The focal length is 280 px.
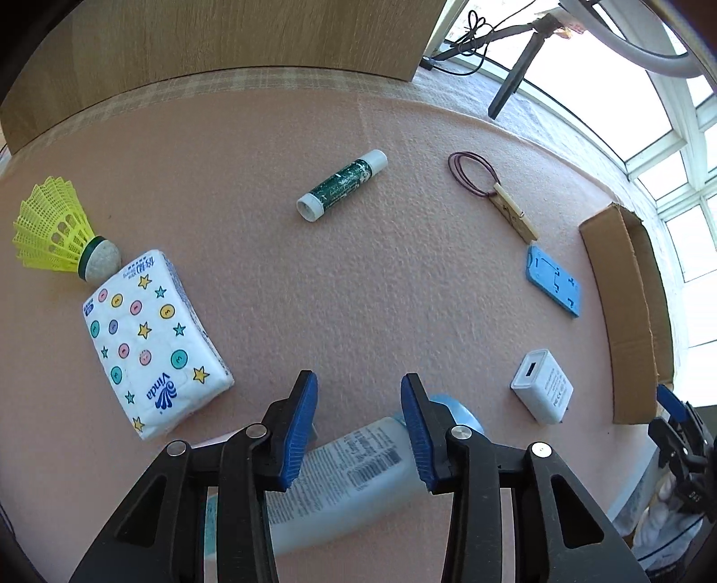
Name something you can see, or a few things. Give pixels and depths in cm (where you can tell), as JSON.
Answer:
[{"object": "counter", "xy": [381, 278], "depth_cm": 15.7}, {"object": "bottle", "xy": [345, 476]}]

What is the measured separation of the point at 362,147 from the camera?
18.0 cm

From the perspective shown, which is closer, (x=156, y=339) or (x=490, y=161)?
(x=156, y=339)

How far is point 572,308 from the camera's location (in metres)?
0.195

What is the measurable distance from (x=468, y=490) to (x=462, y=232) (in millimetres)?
170

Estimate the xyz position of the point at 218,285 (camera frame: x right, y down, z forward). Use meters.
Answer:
(-0.074, -0.011, 0.131)

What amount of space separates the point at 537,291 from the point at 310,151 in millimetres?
206

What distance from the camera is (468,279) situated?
6.88 inches

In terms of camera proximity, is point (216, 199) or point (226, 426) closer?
point (226, 426)

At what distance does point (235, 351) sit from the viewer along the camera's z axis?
0.126 meters

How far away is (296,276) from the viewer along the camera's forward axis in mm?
144

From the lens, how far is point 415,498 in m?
0.130

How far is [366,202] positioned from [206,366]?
5.18 inches

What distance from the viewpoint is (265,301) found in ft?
0.447

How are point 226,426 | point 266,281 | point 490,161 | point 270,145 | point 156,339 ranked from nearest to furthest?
point 156,339
point 226,426
point 266,281
point 270,145
point 490,161

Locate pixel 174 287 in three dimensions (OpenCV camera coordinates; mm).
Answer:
(-82, -8, 101)

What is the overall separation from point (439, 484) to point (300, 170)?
18.0cm

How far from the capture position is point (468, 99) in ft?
0.843
